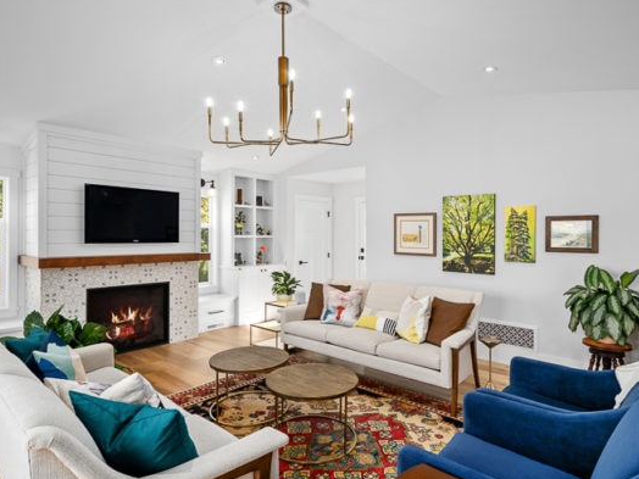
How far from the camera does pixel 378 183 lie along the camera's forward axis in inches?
210

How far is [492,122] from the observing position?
4.39m

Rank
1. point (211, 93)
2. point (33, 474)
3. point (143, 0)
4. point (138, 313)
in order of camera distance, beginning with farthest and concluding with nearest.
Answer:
point (138, 313), point (211, 93), point (143, 0), point (33, 474)

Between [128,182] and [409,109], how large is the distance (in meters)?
3.32

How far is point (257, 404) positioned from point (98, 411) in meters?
2.03

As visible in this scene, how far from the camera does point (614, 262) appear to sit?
3712mm

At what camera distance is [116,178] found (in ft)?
14.8

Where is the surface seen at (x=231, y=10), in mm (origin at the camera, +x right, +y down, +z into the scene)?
(-586, -1519, 2773)

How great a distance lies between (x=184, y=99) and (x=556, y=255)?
387 cm

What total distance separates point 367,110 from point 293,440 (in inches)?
139

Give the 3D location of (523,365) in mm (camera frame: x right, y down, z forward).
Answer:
(1238, 762, 2488)

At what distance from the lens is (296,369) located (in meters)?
2.99

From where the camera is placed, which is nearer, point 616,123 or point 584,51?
point 584,51

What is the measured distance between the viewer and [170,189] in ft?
16.3

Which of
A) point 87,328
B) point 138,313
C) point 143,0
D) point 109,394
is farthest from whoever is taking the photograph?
point 138,313

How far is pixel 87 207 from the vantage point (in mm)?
4225

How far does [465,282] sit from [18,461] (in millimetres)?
4198

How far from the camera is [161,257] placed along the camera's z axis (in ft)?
15.8

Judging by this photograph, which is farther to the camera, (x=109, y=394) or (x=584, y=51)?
(x=584, y=51)

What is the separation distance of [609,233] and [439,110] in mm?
2161

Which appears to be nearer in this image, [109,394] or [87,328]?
[109,394]

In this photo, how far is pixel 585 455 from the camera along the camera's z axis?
5.57ft

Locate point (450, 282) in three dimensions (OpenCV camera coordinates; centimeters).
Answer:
(149, 49, 470)
